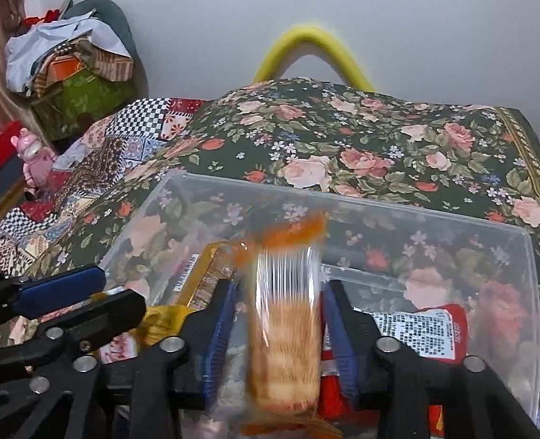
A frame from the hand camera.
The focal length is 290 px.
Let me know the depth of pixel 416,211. 6.1 inches
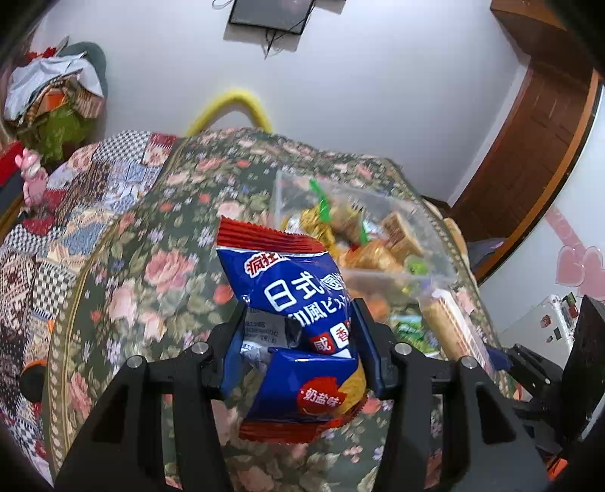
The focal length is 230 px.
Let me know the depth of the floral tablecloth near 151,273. 9.3 inches
